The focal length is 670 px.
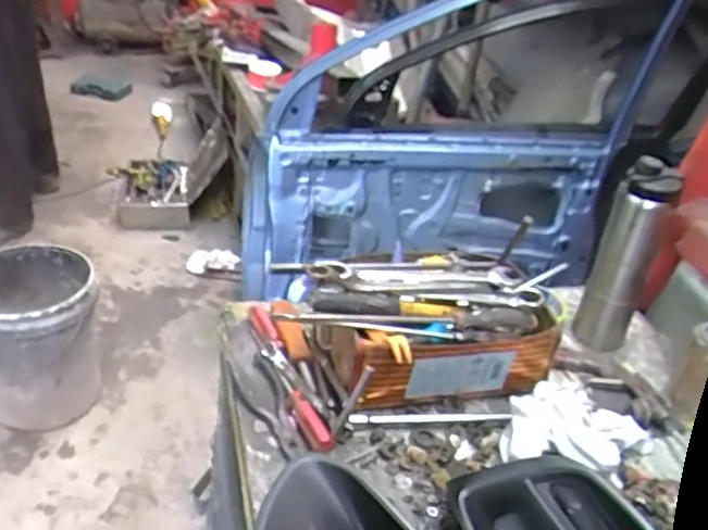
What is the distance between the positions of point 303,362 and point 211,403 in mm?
1000

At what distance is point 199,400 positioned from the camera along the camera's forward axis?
1685mm

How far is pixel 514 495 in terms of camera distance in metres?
0.593

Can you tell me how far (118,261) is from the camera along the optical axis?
87.34 inches

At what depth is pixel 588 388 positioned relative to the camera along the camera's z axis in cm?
80.7

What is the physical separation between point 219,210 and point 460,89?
3.361ft

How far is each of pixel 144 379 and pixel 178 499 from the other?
0.410 m

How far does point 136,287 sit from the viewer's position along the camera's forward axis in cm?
210.8

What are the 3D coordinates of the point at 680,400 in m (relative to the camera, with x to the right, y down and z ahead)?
(0.384, 0.159, 0.785)

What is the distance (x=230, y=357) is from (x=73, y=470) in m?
0.951

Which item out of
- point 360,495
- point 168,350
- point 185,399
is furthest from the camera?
point 168,350

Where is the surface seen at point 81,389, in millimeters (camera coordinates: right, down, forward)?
(-657, 300, 1605)

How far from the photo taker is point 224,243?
2.270 meters

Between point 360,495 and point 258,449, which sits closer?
point 360,495

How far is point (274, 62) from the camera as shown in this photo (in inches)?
91.17

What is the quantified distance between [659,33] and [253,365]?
1.516 meters

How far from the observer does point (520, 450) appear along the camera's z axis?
0.669m

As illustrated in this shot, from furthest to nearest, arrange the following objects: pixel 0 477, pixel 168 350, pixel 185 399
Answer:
pixel 168 350
pixel 185 399
pixel 0 477

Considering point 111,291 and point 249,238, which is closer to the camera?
point 249,238

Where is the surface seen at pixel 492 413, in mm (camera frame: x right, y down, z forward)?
(156, 167, 753)

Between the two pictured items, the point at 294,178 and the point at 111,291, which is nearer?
the point at 294,178

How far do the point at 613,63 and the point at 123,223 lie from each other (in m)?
1.708

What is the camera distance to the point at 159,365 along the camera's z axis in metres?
1.824
